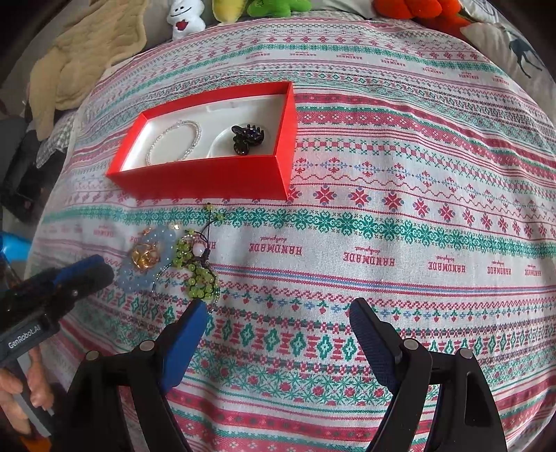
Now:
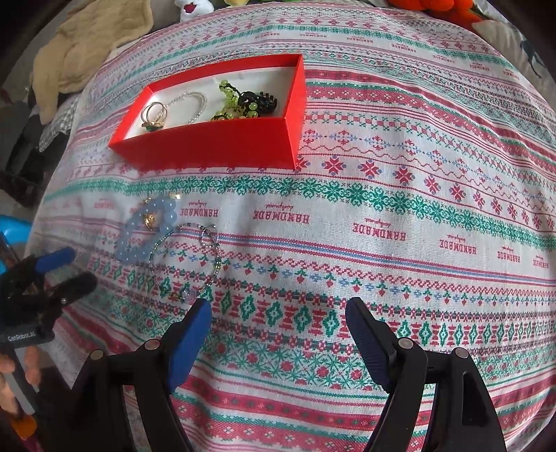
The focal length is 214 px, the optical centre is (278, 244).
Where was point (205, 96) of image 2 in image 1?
[199, 125]
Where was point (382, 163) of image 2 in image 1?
[371, 190]
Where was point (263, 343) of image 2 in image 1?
[263, 366]
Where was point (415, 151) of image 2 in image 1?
[404, 175]
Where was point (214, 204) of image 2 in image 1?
[212, 236]
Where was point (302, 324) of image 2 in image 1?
[298, 348]
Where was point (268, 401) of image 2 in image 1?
[269, 418]
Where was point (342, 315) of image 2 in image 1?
[335, 338]
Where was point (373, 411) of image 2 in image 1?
[367, 424]
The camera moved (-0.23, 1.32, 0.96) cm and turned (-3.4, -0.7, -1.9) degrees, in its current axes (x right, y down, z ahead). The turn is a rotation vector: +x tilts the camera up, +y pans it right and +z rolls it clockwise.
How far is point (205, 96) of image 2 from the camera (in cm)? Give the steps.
Match in image 1: (199, 125)
Lens distortion: too large to triangulate
Depth ≈ 15.9 cm
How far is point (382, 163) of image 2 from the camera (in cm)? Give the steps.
Match in image 1: (371, 190)
Lens distortion: too large to triangulate
Depth ≈ 14.9 cm
